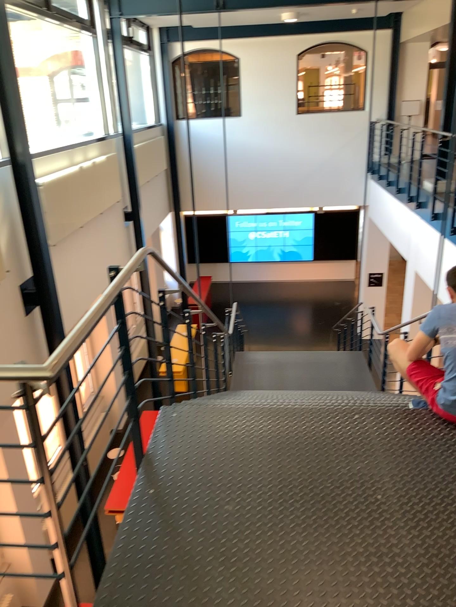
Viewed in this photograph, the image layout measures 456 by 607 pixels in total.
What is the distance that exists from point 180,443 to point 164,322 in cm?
103

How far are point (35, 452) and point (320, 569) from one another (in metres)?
1.10

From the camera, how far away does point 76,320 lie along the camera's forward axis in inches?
75.0

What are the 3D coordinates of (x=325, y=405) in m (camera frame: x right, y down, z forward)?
(0.56, 0.62, 2.88)

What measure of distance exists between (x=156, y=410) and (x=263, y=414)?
0.65m

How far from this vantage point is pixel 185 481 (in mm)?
2281

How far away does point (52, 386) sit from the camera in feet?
5.28

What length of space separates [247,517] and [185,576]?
0.36 meters

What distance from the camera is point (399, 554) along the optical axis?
73.6 inches

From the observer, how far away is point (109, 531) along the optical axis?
6.66ft

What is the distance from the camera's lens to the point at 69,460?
1.80 metres

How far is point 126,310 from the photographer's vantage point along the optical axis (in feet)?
8.11

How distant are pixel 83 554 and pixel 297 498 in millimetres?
888

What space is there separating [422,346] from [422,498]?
2.80 feet

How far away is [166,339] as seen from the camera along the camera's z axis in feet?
11.3

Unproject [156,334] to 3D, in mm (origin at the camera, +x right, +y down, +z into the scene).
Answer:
(-452, 242, 3250)

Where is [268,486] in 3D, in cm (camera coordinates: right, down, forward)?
(18, 84, 224)

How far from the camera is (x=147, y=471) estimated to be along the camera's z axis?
2361 mm
